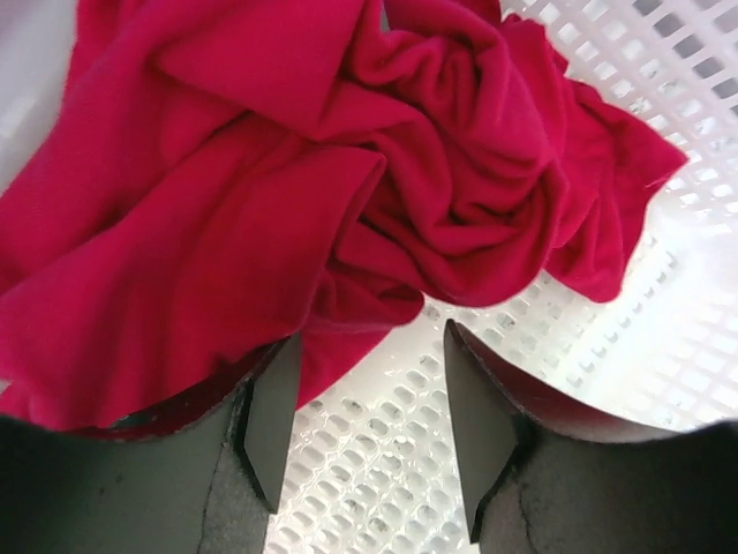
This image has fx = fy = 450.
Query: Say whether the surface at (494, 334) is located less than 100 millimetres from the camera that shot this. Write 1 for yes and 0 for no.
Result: 0
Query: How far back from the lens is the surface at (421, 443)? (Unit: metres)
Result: Somewhere near 0.218 metres.
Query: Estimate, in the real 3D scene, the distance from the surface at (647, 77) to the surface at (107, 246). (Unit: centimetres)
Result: Approximately 20.2 centimetres.
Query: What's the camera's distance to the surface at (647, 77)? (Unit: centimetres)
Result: It's 17.8 centimetres away.
